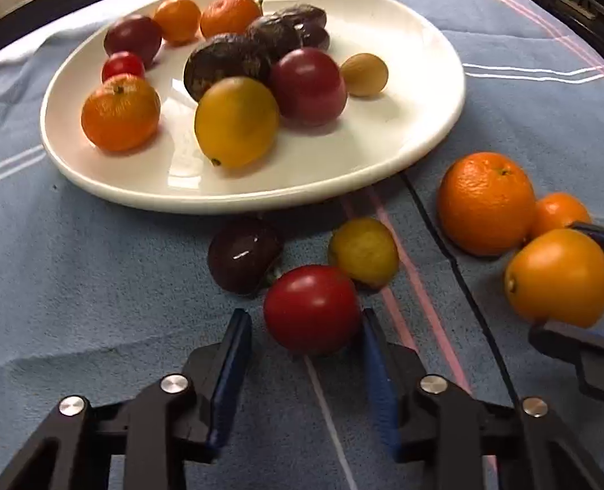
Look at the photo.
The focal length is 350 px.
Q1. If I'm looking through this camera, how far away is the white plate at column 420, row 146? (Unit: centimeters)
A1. As far as I can tell, the white plate at column 420, row 146 is 12.7 cm from the camera.

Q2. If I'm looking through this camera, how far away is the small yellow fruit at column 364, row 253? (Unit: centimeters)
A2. In camera coordinates, the small yellow fruit at column 364, row 253 has a depth of 11.8 cm.

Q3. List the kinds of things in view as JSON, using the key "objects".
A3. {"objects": ["plate", "cloth", "orange citrus fruits", "small red fruits", "dark red fruits", "small yellow-brown fruits", "dark wrinkled fruits", "gripper fingers"]}

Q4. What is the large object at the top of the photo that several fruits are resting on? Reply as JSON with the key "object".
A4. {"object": "white plate"}

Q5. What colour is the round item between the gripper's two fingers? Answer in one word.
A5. Red

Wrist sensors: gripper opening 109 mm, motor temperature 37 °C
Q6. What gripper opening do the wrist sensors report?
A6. 109 mm

